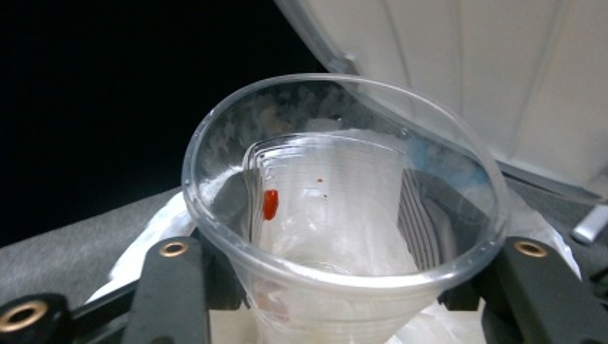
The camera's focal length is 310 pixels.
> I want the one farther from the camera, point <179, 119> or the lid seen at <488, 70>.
Point <179, 119>
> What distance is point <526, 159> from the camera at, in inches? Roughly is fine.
Approximately 7 in
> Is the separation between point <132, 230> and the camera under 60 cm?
Nope
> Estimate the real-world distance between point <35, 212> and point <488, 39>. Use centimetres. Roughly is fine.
Approximately 132 cm
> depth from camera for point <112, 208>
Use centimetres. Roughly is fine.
Approximately 118 cm
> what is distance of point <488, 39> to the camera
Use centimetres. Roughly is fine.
Approximately 12 cm
